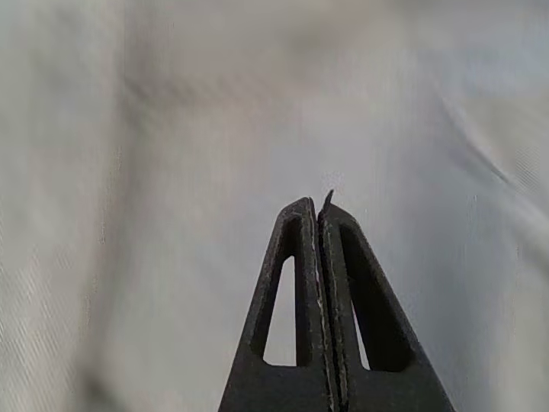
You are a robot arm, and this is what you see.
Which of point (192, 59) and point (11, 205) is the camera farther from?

That would be point (192, 59).

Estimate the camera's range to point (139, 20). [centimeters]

Point (139, 20) sits about 21.3 cm away.

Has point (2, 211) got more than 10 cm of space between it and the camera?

yes

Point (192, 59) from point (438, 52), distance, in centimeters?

It comes to 12.3 cm.

